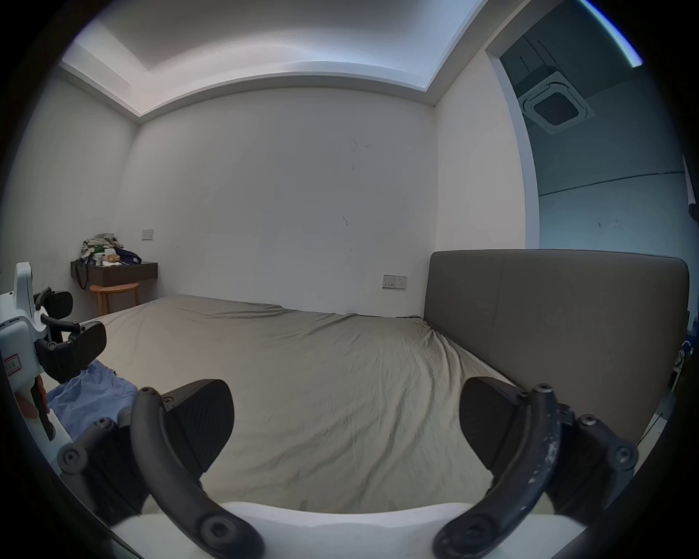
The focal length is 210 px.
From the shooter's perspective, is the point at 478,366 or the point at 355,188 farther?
the point at 355,188

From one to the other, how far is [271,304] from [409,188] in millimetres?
1320

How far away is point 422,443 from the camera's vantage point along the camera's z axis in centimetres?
35.8

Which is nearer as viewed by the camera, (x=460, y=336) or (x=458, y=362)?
(x=458, y=362)

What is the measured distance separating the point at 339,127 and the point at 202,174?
115.6 centimetres

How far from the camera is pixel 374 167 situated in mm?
1361

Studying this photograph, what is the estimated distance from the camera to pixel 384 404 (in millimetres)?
512

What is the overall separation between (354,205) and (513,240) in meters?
1.020

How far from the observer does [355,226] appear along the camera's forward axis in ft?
4.585

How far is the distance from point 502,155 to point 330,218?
1.127m

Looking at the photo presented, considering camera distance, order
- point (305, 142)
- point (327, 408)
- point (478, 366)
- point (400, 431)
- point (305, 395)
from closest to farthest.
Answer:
point (400, 431), point (327, 408), point (305, 395), point (478, 366), point (305, 142)

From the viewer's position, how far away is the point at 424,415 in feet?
1.516

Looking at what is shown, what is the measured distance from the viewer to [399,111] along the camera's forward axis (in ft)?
4.319

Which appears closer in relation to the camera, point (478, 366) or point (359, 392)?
point (359, 392)

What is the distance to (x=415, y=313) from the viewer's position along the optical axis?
4.868 ft

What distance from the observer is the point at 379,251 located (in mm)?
1425

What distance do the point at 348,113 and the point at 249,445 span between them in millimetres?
1962

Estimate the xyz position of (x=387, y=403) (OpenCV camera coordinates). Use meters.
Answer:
(0.109, 0.353, 0.519)

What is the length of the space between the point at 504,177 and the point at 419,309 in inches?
41.63

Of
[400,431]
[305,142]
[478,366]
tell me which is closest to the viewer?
[400,431]

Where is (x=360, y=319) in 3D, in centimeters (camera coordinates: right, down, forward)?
(6.9, 25.9, 134.0)

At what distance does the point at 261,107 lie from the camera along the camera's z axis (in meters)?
1.231

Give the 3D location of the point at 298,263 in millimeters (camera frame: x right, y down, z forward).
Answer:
(-355, -115, 1395)
